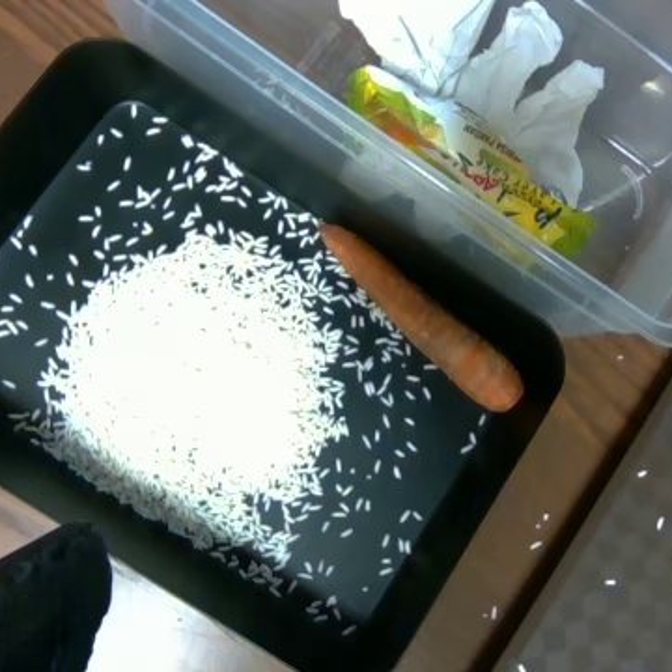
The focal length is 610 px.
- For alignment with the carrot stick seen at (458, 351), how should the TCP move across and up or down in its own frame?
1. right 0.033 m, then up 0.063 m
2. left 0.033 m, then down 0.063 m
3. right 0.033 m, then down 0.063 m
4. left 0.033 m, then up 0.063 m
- 3
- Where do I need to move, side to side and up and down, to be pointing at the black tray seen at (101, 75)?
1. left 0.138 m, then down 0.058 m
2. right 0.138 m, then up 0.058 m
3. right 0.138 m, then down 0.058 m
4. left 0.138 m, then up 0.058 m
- 4
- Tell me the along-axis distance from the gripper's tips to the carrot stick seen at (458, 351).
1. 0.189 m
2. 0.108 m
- 1
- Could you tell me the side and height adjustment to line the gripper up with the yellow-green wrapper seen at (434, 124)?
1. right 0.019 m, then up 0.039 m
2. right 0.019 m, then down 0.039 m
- 1
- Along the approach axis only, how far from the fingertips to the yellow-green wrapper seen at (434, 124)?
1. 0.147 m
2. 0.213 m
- 2
